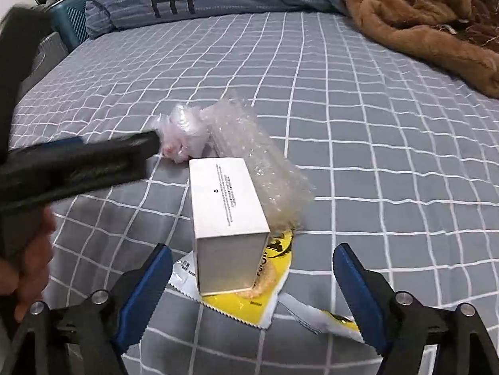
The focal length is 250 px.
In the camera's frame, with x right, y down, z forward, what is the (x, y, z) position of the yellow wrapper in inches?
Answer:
[0.4, 2.9, 6.7]
